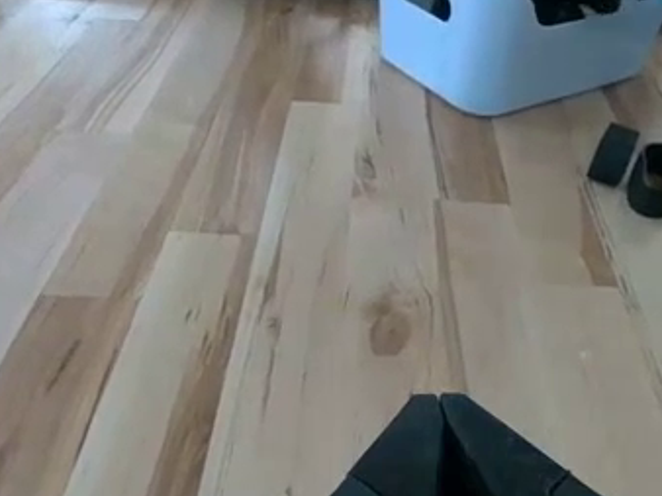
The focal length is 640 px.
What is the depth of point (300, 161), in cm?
36.5
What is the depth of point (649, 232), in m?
0.341
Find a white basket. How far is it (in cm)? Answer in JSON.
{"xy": [502, 63], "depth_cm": 38.6}
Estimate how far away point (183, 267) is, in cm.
29.3
